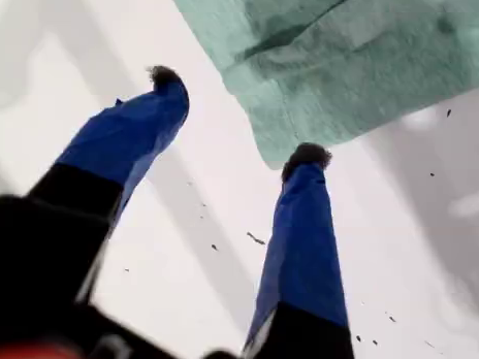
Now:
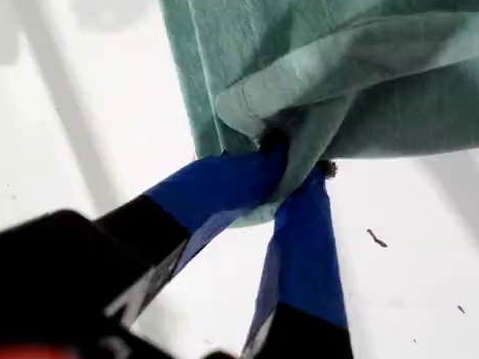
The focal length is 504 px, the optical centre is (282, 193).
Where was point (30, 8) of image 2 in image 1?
out of view
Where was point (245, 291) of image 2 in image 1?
[170, 298]
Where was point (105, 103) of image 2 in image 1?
[12, 164]
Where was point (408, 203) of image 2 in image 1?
[251, 186]
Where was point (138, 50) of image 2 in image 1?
[20, 112]
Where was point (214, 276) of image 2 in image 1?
[143, 292]
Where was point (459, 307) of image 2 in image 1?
hidden
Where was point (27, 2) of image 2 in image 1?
out of view
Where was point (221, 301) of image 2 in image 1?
[157, 313]
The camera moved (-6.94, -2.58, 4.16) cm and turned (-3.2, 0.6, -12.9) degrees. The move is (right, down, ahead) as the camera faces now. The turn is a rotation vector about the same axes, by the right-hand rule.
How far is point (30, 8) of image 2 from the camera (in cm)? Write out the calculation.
Same point in image 1: out of view, so can't triangulate
Depth ≈ 28.2 cm
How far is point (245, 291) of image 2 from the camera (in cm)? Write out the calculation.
Same point in image 1: (170, 298)
Lens distortion: small
Without the rotation = (170, 298) rotated by (3.2, -0.6, 12.9) degrees = (148, 241)
Parallax in x = 148 - 245 = -97 px
Pixels from centre = 148 - 282 = -134 px
Depth = (focal length * move right - pixels from centre * move ahead) / parallax = (504 * (-6.94) - (-134) * 4.16) / (-97) = (-3497.76 - (-557.44)) / (-97) = -2940.32 / (-97) = 30.3 cm
